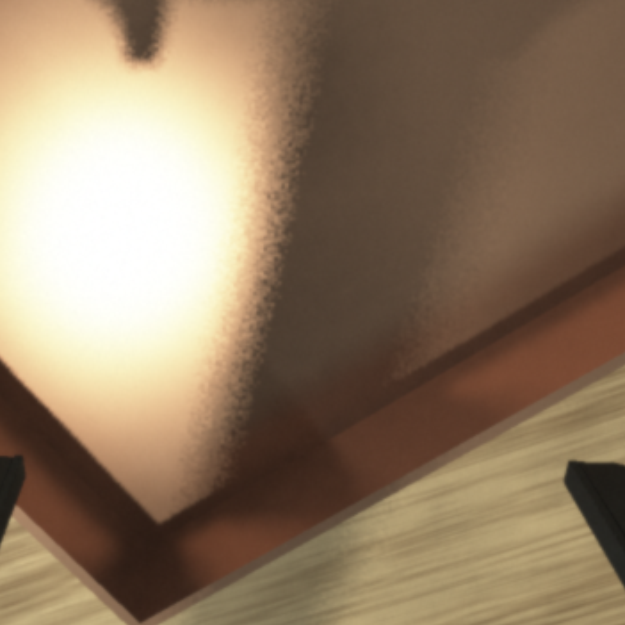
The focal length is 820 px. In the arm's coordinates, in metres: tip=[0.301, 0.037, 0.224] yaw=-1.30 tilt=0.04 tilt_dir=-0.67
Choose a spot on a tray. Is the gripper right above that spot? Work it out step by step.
Tray: pixel (275, 214)
Where the gripper would land: (253, 216)
Gap right in the image ≈ 0.008 m
Gap up in the image ≈ 0.001 m
Image right, in the arm's axes = (cos(yaw), sin(yaw)) = (cos(-1.30), sin(-1.30)) = (0.267, -0.964)
Image up, in the arm's axes = (-sin(yaw), cos(yaw)) = (0.964, 0.267)
Move = gap right × image right + gap up × image up = 0.008 × (0.267, -0.964) + 0.001 × (0.964, 0.267) = (0.003, -0.007) m
Target = tip + move = (0.301, 0.037) + (0.003, -0.007) = (0.304, 0.030) m
Distance to move = √(0.003² + (-0.007)²) = 0.008 m
Lined up (within 0.02 m)? 0.008 < 0.02, so yes
